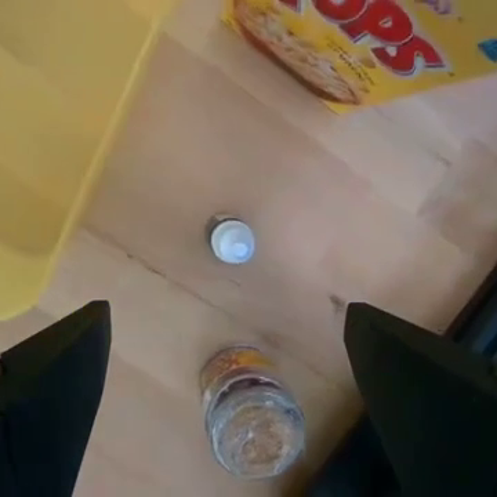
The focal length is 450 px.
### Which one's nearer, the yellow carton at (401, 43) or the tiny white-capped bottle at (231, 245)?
the yellow carton

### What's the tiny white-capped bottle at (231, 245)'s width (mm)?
Approximately 19 millimeters.

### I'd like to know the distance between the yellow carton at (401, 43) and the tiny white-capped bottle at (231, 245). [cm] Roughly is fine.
It's about 9 centimeters.

